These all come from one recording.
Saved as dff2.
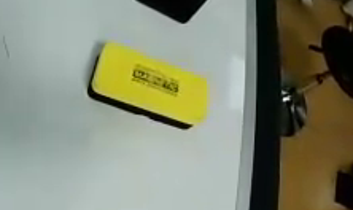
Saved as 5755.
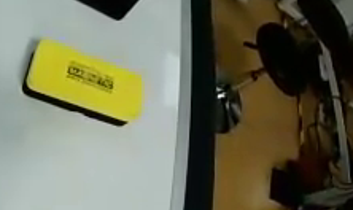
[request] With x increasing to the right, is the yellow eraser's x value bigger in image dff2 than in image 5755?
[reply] yes
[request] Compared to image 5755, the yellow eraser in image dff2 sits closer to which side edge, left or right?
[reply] right
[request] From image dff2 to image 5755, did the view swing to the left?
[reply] no
